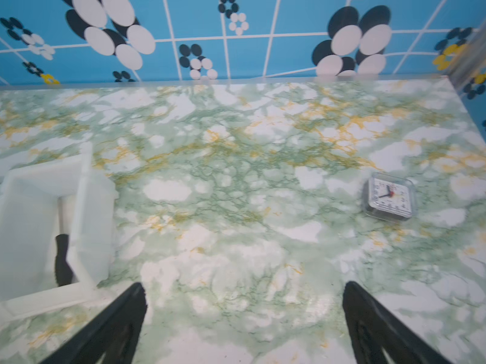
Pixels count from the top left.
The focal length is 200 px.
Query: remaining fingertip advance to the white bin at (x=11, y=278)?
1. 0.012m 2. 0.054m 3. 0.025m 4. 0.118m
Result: 4.
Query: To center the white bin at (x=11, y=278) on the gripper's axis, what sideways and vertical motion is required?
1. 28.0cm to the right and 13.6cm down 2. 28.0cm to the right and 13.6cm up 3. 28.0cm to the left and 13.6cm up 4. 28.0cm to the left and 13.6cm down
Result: 4.
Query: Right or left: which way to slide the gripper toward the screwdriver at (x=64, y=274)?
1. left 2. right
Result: 1.
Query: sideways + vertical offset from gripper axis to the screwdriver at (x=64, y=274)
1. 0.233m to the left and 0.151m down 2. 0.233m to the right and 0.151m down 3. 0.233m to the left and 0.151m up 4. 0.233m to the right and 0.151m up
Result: 1.
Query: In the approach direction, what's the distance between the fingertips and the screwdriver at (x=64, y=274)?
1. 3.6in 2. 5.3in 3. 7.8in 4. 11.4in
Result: 2.
